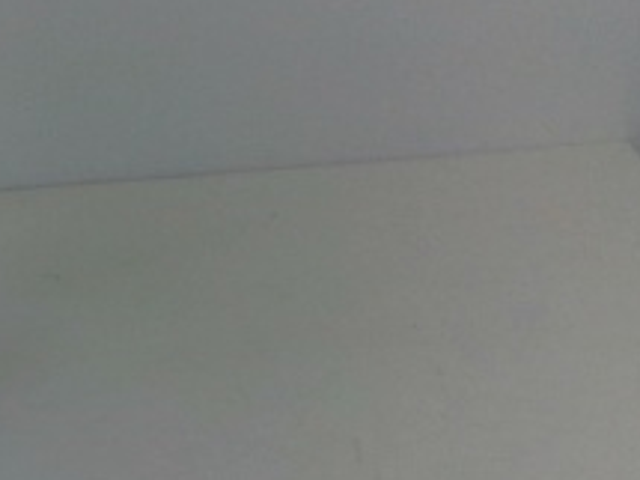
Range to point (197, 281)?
Close to 55.4 centimetres.
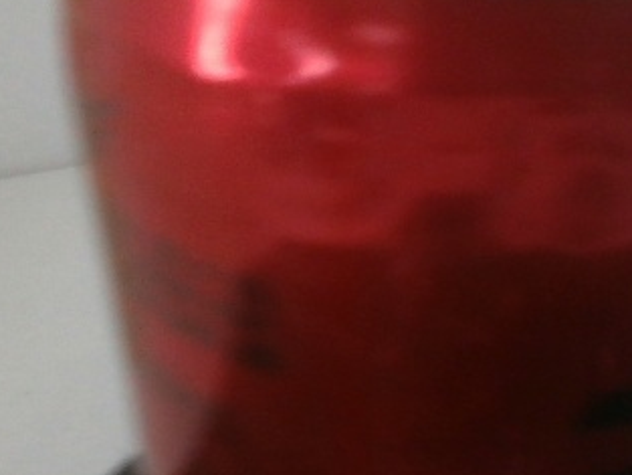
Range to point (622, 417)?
Close to 26.2 centimetres.
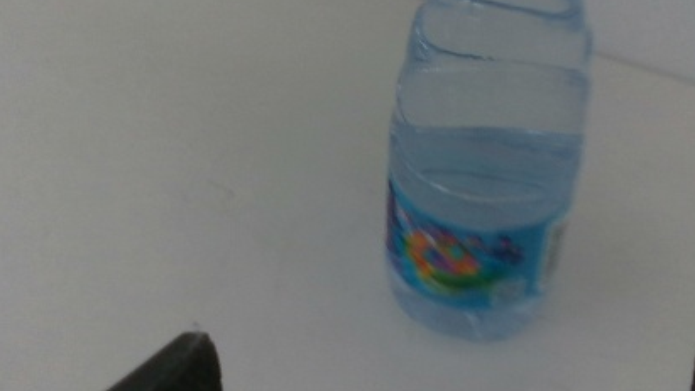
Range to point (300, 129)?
Close to 39.5 centimetres.
